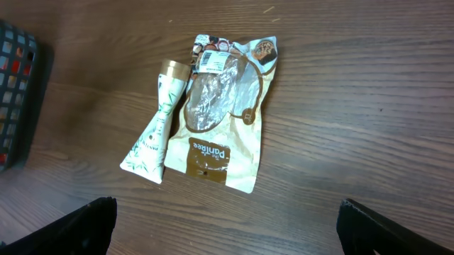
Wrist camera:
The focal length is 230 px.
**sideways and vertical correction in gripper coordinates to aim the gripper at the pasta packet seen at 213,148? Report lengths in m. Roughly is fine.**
Left by 0.02 m; down by 0.10 m

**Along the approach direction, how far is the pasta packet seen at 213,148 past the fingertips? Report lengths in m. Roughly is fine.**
0.23 m

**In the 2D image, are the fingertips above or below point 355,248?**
Above

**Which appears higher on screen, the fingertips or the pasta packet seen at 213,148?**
The pasta packet seen at 213,148

